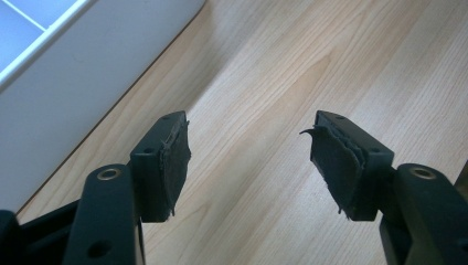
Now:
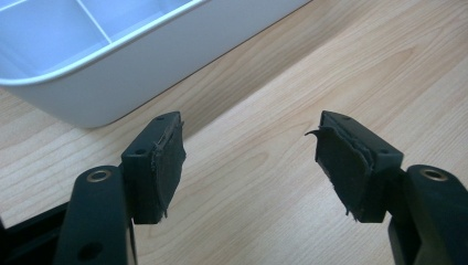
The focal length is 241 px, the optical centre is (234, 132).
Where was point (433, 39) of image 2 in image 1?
[354, 32]
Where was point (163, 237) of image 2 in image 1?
out of view
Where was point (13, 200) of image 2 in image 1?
out of view
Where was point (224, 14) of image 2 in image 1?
[4, 142]
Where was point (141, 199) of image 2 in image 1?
on the gripper
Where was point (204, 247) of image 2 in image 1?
out of view
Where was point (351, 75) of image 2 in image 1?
[254, 119]
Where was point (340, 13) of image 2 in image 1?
[228, 33]
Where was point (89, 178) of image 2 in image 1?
on the gripper
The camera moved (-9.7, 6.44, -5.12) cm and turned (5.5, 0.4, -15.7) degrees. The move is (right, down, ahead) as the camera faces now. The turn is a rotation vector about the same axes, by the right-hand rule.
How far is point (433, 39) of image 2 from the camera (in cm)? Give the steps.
Same point in image 1: (354, 32)
Lens distortion: small
Corrected for the turn = (354, 32) rotated by (-5.5, -0.4, 15.7) degrees = (367, 92)
Parallax in x = 367 − 433 = -66 px
Pixels from centre = 367 − 234 = 133 px
Depth = (focal length × move right − pixels from centre × move ahead) / parallax = (241 × (-9.7) − 133 × (-5.12)) / (-66) = (-2337.7 − (-680.96)) / (-66) = -1656.74 / (-66) = 25.1 cm
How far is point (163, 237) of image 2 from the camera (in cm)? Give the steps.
Same point in image 1: out of view, so can't triangulate
Estimated depth ≈ 16.4 cm
